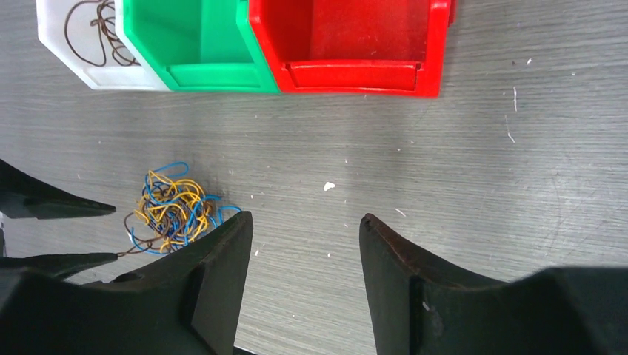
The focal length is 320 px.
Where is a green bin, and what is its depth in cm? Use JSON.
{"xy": [190, 35], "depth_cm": 30.4}
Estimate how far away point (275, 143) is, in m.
0.301
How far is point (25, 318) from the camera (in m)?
0.035
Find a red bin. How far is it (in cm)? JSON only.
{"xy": [343, 46], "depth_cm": 25.9}
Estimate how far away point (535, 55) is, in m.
0.210
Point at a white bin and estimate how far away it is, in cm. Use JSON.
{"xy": [112, 77], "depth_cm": 32.0}
